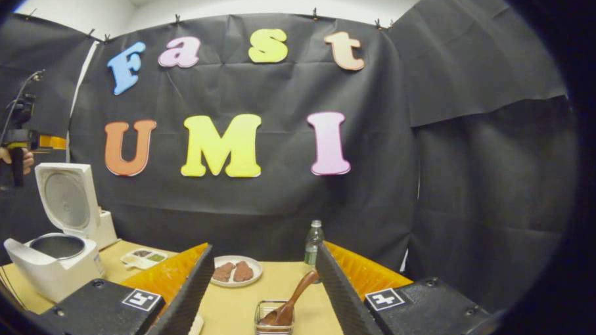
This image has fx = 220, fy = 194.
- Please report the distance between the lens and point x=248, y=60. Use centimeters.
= 92.5
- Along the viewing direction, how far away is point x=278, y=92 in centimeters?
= 93.5
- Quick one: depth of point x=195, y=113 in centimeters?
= 86.2
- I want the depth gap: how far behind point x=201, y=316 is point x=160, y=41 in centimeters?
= 46.3
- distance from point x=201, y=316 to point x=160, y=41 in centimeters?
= 145.4
